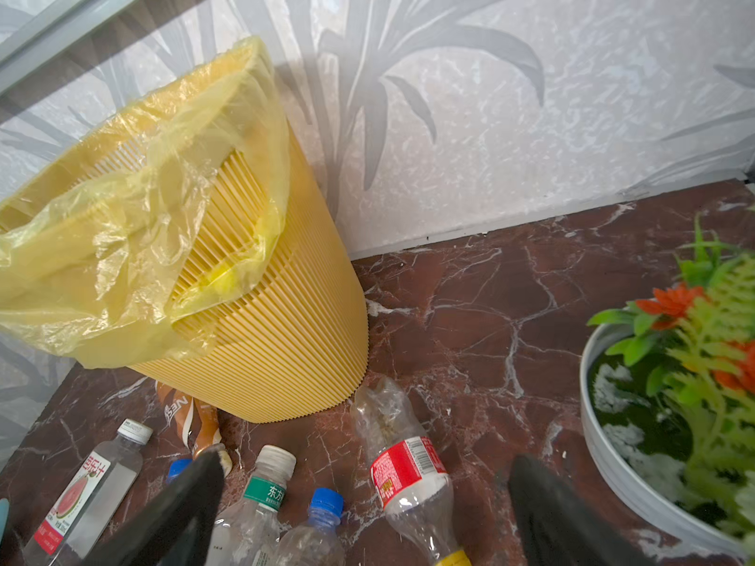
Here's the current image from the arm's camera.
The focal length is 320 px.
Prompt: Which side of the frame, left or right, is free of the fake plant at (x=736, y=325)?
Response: left

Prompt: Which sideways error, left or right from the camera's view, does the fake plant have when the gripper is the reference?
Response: right

